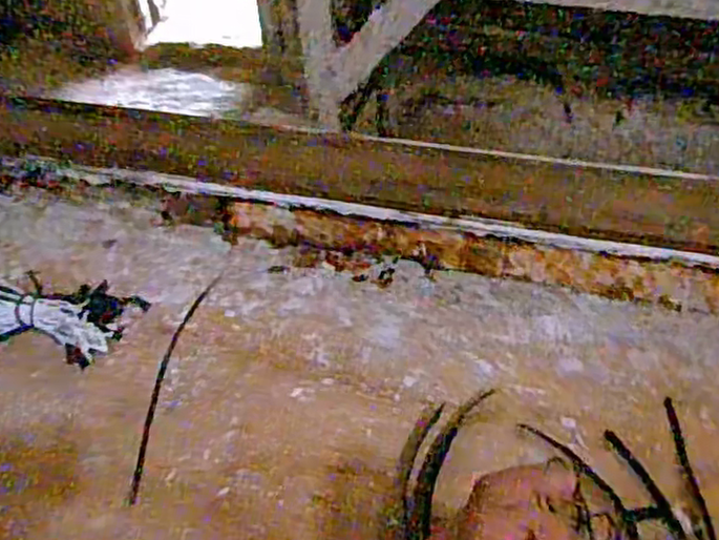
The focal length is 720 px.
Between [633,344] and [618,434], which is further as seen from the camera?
[633,344]

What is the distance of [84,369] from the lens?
1.829 feet

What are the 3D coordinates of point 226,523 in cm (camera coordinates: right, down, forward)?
(-8.5, 16.2, 45.9)

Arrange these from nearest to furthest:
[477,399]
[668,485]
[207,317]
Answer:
[668,485], [477,399], [207,317]

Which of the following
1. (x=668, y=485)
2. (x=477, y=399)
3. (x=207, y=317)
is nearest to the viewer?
(x=668, y=485)

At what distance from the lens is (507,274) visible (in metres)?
0.62

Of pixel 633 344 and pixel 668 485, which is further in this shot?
pixel 633 344

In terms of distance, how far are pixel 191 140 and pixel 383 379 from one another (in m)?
0.37

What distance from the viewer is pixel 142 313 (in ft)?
1.99

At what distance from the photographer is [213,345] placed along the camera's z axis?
58.7cm

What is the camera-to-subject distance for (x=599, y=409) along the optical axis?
526 mm

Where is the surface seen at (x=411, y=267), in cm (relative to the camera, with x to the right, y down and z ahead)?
(4.7, -0.2, 64.8)

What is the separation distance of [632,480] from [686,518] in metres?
0.04

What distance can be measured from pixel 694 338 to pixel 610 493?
0.17m

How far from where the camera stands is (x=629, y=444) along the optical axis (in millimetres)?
499

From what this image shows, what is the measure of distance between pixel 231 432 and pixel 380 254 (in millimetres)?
221

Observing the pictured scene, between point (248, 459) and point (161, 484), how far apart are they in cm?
6.0

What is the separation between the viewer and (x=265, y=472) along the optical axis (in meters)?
0.49

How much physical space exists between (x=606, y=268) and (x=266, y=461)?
0.32 m

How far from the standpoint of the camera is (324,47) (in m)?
1.61

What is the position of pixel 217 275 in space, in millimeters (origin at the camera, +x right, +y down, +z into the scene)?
(-129, 5, 656)

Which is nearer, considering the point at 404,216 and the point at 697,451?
the point at 697,451

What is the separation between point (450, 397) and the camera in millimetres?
538
